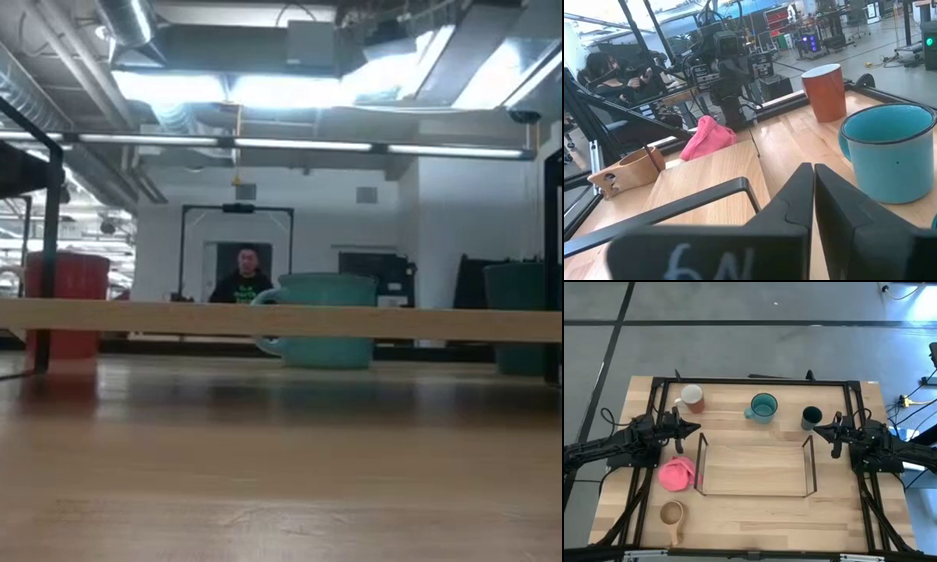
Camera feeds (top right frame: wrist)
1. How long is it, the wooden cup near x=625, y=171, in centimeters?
15.5 cm.
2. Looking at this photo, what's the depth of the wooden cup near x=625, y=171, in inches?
22.2 in.
